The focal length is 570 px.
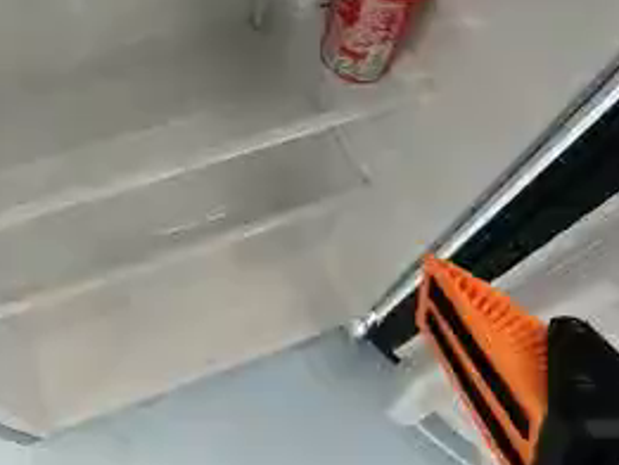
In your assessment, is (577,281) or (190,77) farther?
(190,77)

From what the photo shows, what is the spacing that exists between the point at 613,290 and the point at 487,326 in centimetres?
20.7

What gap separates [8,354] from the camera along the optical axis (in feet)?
1.78

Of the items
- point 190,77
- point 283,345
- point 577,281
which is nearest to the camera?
point 577,281

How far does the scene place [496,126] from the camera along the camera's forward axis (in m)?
0.42

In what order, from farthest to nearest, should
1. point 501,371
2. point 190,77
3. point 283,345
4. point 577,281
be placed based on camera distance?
point 283,345, point 190,77, point 577,281, point 501,371

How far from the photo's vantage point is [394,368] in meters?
0.78

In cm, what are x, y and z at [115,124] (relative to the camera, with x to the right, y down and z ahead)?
(-20.7, -11.3, 57.3)

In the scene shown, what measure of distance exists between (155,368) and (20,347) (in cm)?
16.7

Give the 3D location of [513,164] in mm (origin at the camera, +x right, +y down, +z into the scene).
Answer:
(136, -49, 424)

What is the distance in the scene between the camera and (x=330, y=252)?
0.78 meters

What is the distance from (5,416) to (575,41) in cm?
53.1

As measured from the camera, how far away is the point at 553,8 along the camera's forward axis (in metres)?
0.33

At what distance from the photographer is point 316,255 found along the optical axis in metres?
0.80

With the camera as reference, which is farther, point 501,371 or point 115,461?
point 115,461

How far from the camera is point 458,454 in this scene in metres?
0.75

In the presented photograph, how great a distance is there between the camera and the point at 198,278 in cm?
74.9

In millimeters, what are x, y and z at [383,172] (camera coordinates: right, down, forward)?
(68, -60, 576)

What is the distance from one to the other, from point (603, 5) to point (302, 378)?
1.833ft

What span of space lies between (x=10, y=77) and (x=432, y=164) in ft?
1.42

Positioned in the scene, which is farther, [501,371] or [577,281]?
[577,281]

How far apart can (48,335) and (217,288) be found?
0.719ft

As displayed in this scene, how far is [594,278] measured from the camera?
1.168ft
